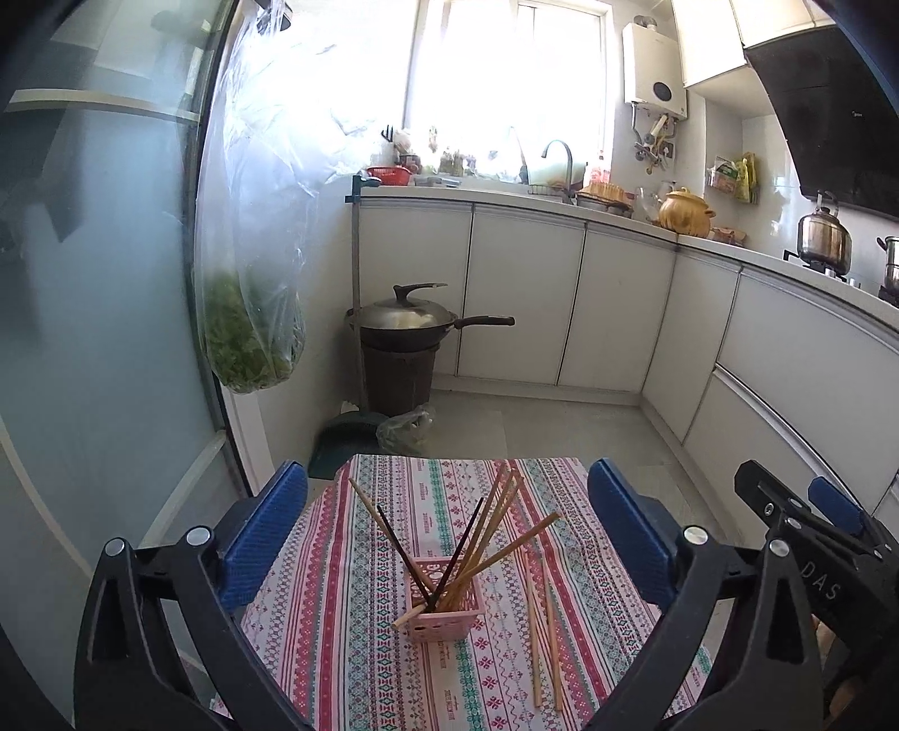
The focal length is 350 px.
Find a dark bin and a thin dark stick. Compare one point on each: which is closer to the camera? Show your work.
Dark bin: pixel (398, 379), depth ≈ 106.7 cm
Thin dark stick: pixel (438, 590), depth ≈ 32.2 cm
Comparison: 32.2 < 106.7
Closer: thin dark stick
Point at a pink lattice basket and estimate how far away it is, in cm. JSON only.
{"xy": [435, 625], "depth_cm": 29.4}
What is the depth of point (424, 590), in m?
0.324
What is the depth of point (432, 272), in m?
1.188
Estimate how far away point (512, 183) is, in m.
1.543
